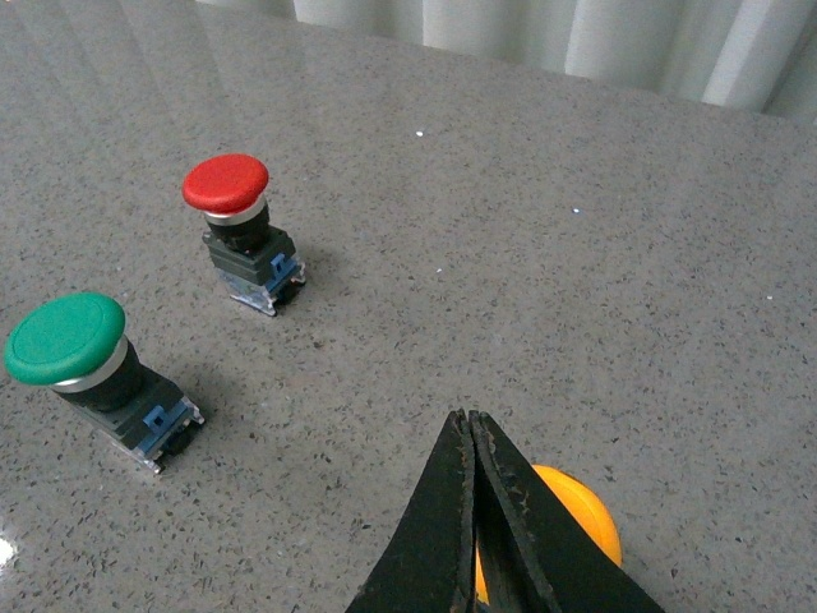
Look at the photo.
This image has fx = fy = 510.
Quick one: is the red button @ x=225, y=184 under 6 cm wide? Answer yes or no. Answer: yes
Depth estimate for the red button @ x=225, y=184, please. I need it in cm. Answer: about 22.0 cm
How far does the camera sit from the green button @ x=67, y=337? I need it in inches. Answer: about 6.7 in
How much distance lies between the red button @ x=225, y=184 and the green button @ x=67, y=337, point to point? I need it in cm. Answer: about 8.9 cm
